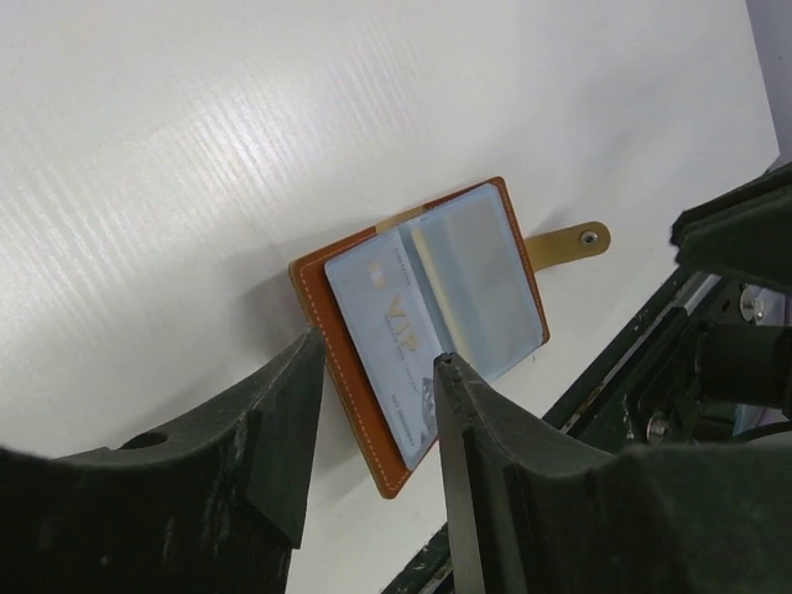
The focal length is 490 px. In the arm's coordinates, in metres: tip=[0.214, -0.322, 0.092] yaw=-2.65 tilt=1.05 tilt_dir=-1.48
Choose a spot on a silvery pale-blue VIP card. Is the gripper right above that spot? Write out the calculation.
Silvery pale-blue VIP card: pixel (373, 281)
Spot straight below the gripper: (288, 354)
Gap right in the picture ≈ 0.026 m
Gap up in the picture ≈ 0.030 m
Picture right, in the arm's axes = (cos(yaw), sin(yaw)) = (cos(-2.65), sin(-2.65)) = (-0.882, -0.472)
Picture up, in the arm's axes = (-sin(yaw), cos(yaw)) = (0.472, -0.882)
Move = gap right · picture right + gap up · picture up = 0.026 · (-0.882, -0.472) + 0.030 · (0.472, -0.882) = (-0.009, -0.039) m
Goal = tip + move = (0.214, -0.322) + (-0.009, -0.039) = (0.205, -0.361) m
Distance to move = √((-0.009)² + (-0.039)²) = 0.040 m
Lined up (within 0.02 m)? 0.040 ≥ 0.02, so no
